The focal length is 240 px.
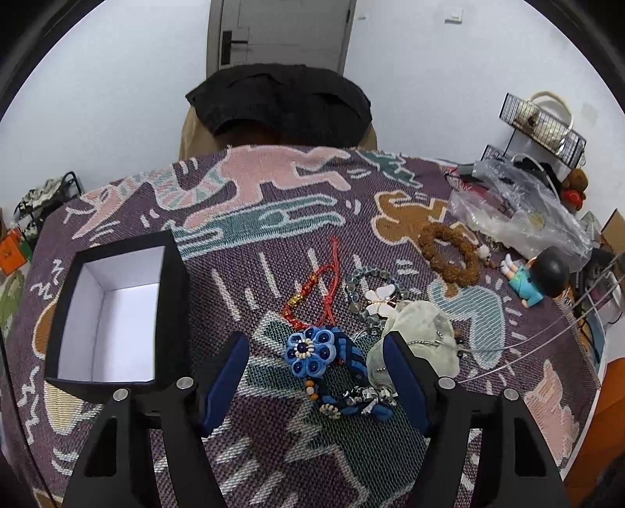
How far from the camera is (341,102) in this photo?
497 millimetres

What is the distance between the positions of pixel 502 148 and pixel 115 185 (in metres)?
1.051

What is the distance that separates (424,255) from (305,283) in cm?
14.2

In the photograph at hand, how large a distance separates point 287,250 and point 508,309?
0.275 meters

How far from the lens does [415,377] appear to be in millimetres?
78

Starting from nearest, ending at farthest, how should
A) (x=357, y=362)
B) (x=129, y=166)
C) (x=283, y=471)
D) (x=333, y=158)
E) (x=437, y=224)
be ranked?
(x=283, y=471) < (x=357, y=362) < (x=437, y=224) < (x=333, y=158) < (x=129, y=166)

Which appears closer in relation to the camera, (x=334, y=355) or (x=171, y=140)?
(x=334, y=355)

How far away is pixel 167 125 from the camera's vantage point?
3.533 feet

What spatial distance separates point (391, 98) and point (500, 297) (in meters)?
1.195

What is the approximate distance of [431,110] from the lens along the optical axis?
78.3 centimetres

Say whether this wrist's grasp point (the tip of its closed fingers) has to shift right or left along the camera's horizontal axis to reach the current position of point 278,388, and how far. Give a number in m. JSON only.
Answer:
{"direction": "left", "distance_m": 0.025}

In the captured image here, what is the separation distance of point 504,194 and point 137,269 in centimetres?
50.3

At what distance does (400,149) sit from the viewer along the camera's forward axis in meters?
1.042

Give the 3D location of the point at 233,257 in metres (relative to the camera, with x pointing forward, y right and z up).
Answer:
(0.224, -0.078, 0.014)

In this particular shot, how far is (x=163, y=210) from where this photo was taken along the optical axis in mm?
261

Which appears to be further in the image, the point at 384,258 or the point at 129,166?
the point at 129,166

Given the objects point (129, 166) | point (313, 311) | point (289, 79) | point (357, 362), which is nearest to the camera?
point (357, 362)

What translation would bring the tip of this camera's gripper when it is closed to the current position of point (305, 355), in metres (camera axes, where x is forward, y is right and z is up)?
(0.025, -0.006, -0.022)

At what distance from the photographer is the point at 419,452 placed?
0.414 feet

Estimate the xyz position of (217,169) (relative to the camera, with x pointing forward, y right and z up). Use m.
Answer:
(0.309, -0.142, 0.149)

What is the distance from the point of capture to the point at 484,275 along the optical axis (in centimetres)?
25.4

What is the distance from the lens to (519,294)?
0.770 ft

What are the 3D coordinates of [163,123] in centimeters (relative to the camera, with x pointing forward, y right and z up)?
(105.4, -92.7, 91.3)

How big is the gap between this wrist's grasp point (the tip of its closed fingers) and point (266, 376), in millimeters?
59

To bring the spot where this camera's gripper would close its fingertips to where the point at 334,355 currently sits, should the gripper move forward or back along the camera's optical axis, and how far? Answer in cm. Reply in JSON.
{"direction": "forward", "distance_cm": 2.3}

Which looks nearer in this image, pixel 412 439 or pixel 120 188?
pixel 412 439

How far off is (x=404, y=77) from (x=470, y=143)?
50.3 cm
